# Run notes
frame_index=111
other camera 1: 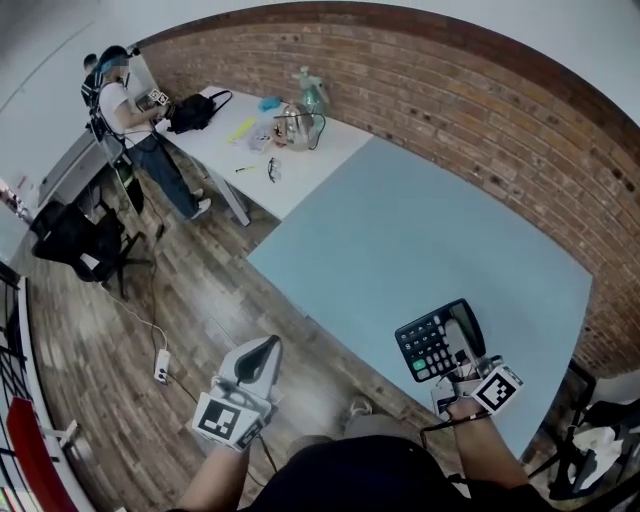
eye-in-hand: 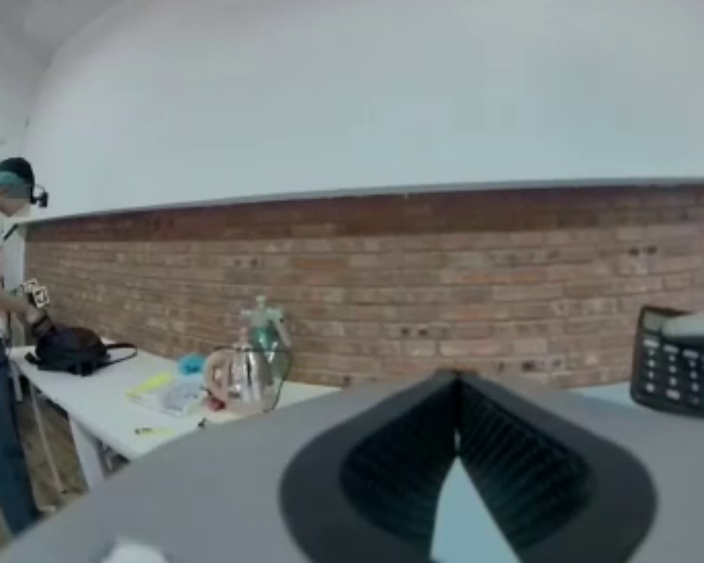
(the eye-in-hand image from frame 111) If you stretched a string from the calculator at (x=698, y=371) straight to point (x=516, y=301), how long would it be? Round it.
About 71 cm
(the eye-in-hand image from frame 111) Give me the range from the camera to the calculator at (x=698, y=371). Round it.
About 19 cm
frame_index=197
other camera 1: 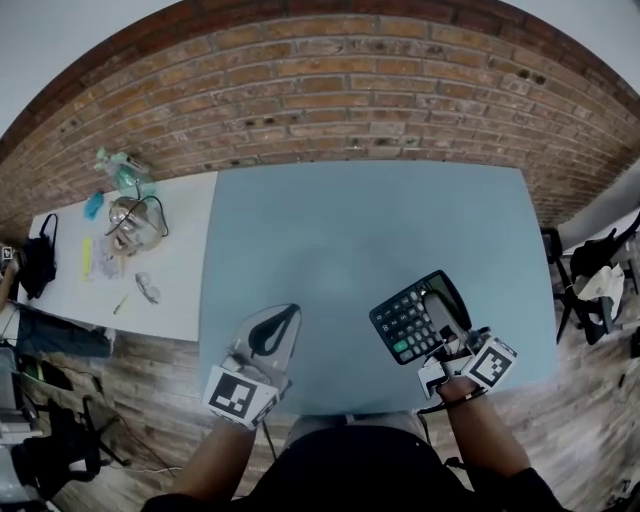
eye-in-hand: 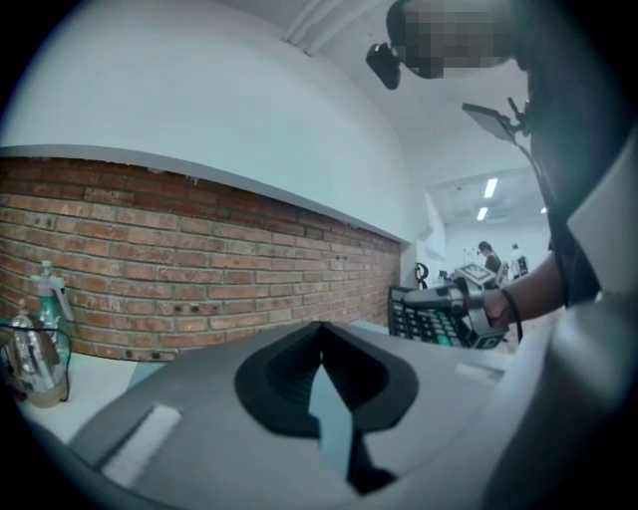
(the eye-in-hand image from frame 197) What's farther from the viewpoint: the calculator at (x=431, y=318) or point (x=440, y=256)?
Point (x=440, y=256)
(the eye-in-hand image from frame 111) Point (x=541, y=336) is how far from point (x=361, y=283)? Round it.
About 61 cm
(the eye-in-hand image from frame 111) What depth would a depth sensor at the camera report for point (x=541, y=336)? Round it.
About 85 cm
